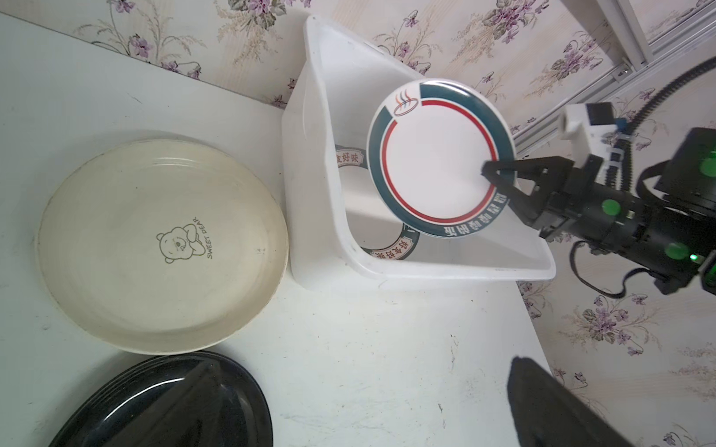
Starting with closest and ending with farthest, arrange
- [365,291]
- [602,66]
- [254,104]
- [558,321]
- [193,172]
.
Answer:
[193,172]
[365,291]
[254,104]
[602,66]
[558,321]

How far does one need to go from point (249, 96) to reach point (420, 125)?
0.28 meters

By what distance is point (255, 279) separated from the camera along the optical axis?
1.088ft

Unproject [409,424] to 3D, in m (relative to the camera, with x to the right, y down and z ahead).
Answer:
(0.064, 0.228, 0.374)

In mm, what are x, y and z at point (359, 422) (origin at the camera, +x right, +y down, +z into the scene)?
(2, 203, 337)

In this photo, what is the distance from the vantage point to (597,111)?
313mm

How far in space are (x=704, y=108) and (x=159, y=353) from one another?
0.89m

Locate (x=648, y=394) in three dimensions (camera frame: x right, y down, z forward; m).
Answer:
(0.555, 0.304, 0.566)

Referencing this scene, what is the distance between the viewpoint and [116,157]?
0.28m

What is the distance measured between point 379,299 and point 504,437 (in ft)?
0.93

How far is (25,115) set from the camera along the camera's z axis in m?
0.27

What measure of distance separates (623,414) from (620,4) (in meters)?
0.70

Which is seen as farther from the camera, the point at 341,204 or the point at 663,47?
the point at 663,47

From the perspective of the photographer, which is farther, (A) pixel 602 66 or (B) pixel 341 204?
(A) pixel 602 66

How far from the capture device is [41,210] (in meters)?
0.26

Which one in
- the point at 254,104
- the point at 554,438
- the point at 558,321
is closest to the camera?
the point at 554,438

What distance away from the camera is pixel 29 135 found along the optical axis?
10.64 inches

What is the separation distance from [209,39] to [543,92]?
65.2 cm

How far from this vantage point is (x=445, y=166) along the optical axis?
14.05 inches

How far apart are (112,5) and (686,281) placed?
646mm

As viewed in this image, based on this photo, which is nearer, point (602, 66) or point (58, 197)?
point (58, 197)

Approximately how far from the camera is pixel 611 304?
0.61 metres

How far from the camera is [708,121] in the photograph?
0.51 metres
